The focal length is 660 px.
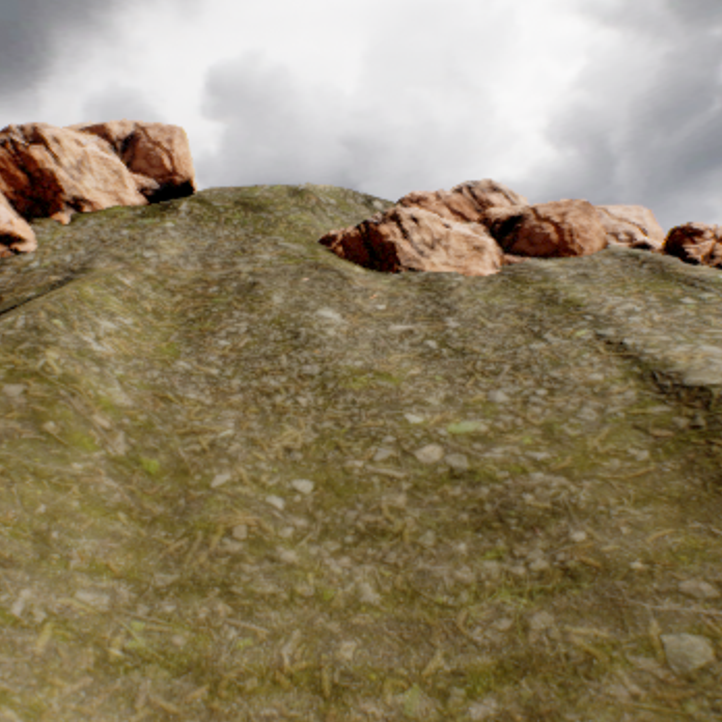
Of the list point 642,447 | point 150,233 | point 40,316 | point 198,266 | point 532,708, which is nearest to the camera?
point 532,708

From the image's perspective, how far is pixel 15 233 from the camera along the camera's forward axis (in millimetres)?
60655

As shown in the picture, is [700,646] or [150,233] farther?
[150,233]

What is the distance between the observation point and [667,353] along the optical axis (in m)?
34.6

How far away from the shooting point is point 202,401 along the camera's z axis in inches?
1371

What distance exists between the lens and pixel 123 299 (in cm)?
4537

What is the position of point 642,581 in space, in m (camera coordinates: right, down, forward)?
(8.37, 6.44, 20.75)

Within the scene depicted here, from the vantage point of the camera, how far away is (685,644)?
18371 millimetres

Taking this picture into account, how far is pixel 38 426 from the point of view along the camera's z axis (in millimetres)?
28639

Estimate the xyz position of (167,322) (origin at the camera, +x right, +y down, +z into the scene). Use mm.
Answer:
(-13105, -2795, 44534)

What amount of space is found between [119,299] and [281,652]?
31.4 meters

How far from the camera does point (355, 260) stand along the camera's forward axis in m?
59.4

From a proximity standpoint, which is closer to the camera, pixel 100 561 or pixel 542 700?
pixel 542 700

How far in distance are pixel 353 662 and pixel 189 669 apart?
4.52 m

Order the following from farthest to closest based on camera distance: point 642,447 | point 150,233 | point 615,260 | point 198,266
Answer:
point 150,233
point 198,266
point 615,260
point 642,447

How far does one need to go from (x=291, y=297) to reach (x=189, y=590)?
28775 millimetres

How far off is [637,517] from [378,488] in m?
9.67

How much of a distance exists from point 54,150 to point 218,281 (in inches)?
1207

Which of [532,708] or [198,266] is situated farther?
[198,266]

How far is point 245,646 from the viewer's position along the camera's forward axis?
20175 mm

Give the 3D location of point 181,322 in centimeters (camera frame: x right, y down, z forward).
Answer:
(-1218, -281, 4474)

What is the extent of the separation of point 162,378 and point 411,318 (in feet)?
57.8

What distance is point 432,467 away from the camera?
28.6 m
